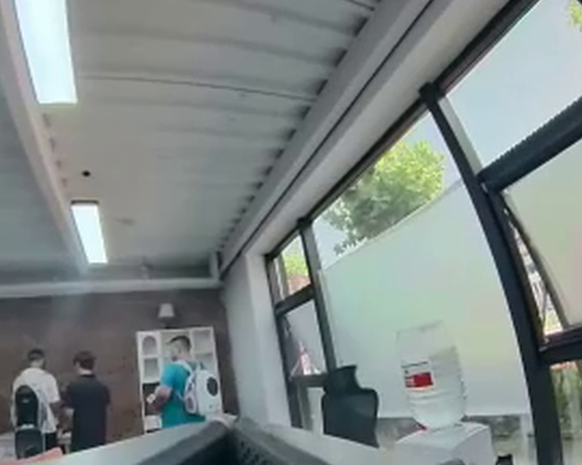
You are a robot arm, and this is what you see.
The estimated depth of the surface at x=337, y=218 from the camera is 10 feet.
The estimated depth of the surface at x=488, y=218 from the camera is 5 feet.
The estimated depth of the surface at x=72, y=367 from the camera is 11 feet.
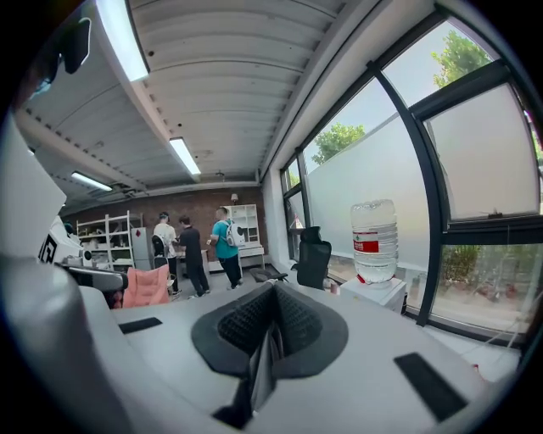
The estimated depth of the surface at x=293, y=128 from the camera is 6 feet.
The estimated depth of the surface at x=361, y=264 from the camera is 2 feet.
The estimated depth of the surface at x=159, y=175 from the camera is 9 feet.
